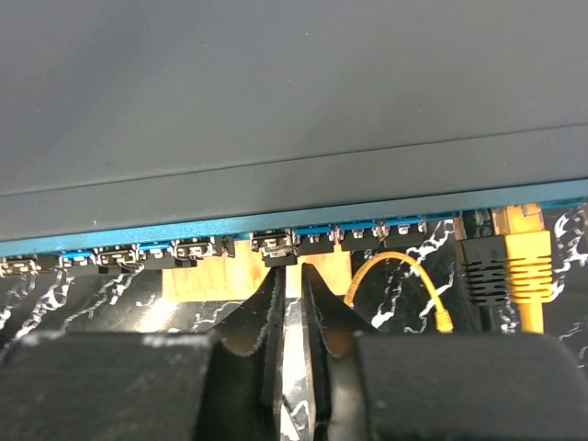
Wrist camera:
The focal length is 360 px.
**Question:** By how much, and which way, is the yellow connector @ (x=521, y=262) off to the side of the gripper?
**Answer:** Right by 7.2 cm.

